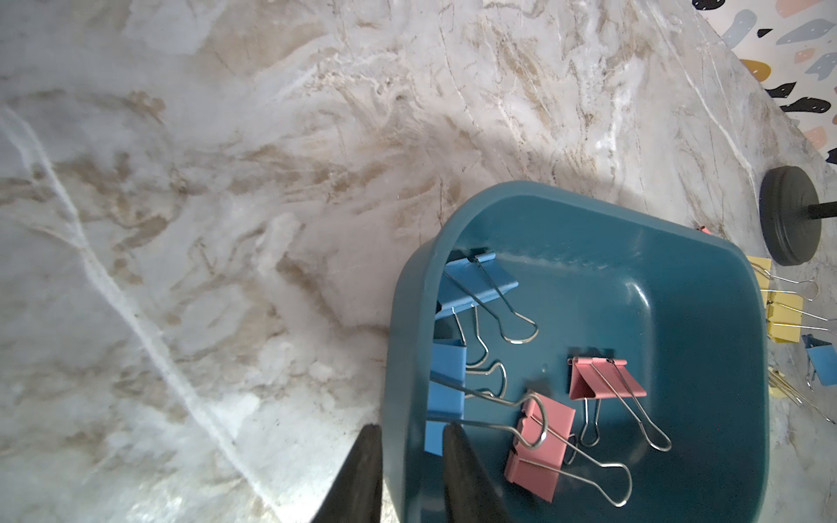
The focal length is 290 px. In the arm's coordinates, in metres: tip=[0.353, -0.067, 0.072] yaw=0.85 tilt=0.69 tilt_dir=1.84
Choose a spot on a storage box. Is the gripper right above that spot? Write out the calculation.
Storage box: pixel (678, 280)
Spot straight below the gripper: (365, 384)
Gap right in the picture ≈ 0.208 m
Gap up in the picture ≈ 0.051 m
Picture right, in the arm's axes = (cos(yaw), sin(yaw)) = (cos(0.85), sin(0.85)) = (0.660, 0.751)
Picture up, in the arm's axes = (-sin(yaw), cos(yaw)) = (-0.751, 0.660)
Move = gap right * picture right + gap up * picture up = 0.208 * (0.660, 0.751) + 0.051 * (-0.751, 0.660) = (0.099, 0.190) m
New position = tip + move = (0.353, -0.067) + (0.099, 0.190) = (0.452, 0.123) m
Length of the move = sqrt(0.099^2 + 0.190^2) = 0.214 m
Lined up (within 0.02 m)? 0.214 >= 0.02, so no
